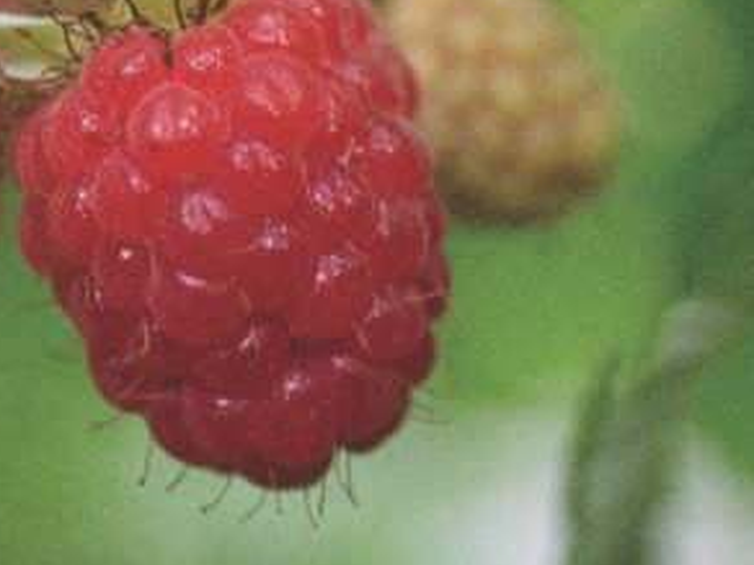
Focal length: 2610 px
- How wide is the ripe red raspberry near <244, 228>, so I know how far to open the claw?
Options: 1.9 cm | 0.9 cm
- 1.9 cm
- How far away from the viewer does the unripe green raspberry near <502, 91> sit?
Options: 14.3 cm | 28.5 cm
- 14.3 cm
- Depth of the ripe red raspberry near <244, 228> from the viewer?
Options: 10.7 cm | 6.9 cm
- 10.7 cm
